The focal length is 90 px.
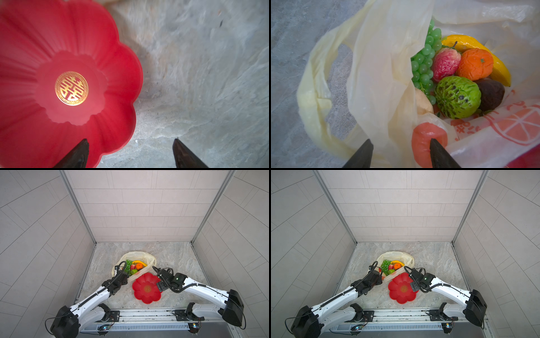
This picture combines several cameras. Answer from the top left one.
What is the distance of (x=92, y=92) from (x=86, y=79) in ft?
0.085

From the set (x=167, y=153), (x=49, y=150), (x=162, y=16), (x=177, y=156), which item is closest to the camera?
(x=177, y=156)

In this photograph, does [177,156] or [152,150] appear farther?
[152,150]

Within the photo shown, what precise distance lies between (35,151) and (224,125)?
1.251ft

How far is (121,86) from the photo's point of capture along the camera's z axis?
169 millimetres

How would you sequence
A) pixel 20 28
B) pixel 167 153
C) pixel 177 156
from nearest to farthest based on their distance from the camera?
pixel 177 156 → pixel 20 28 → pixel 167 153

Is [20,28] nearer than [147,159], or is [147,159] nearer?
[20,28]

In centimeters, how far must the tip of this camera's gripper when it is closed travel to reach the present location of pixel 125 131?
5.9

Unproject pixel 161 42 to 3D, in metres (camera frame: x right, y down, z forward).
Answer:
(0.065, -0.093, 0.194)

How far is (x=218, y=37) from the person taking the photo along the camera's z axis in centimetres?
20.3

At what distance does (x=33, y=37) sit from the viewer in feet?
0.499

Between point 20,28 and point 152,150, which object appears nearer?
point 20,28

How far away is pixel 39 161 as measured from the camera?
0.492 feet

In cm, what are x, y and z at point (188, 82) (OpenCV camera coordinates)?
(12.6, -1.6, 20.5)

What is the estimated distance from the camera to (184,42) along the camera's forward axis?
0.198m

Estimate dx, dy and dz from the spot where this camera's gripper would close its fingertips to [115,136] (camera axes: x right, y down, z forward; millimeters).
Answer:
(-23, 22, 64)

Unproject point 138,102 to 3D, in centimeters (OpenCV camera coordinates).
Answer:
(1.9, 2.3, 19.9)

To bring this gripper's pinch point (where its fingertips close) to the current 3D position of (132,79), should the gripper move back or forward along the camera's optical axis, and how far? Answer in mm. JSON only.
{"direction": "forward", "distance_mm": 59}

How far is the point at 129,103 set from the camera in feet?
0.507

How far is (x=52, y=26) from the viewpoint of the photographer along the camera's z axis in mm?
149

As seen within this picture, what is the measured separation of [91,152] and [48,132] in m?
0.093

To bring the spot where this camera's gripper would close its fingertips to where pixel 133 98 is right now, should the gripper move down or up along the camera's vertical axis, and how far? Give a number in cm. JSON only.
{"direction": "up", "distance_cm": 3.7}

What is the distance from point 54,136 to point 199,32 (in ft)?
1.134

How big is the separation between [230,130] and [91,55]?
34.5cm

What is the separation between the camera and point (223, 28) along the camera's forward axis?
0.664 ft

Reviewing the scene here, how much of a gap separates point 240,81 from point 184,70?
135 mm

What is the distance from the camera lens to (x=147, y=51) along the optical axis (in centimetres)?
19.3
